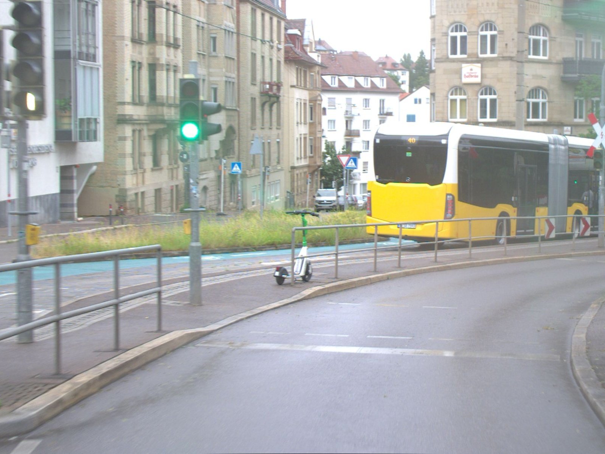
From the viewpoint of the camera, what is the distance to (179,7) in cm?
6884

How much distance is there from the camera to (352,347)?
13079 mm

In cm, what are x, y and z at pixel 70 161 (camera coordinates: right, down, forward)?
(-971, -271, 5426)

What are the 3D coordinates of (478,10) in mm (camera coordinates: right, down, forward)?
(9157, -11220, 67427)

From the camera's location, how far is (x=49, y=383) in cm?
915

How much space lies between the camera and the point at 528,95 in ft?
221

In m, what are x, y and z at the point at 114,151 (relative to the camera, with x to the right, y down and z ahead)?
(-8.76, -3.52, 60.49)

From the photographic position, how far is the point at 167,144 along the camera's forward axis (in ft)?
233

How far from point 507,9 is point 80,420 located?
60822 millimetres

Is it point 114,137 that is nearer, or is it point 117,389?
point 117,389

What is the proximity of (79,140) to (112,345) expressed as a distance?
1685 inches

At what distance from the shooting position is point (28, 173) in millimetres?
49482

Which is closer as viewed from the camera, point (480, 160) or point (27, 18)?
point (480, 160)

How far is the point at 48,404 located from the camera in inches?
332

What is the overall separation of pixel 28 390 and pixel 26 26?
4238cm

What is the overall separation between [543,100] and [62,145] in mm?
27782

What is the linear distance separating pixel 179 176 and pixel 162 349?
2390 inches

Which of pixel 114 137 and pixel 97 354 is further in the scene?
pixel 114 137

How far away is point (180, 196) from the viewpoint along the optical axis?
72.2 meters

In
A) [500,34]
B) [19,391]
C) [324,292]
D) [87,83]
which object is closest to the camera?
[19,391]

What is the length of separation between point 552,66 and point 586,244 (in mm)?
36339

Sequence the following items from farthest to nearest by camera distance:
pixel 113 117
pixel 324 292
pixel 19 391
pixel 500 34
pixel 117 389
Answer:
pixel 500 34 > pixel 113 117 > pixel 324 292 > pixel 117 389 > pixel 19 391

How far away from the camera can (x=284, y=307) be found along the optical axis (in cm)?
1764
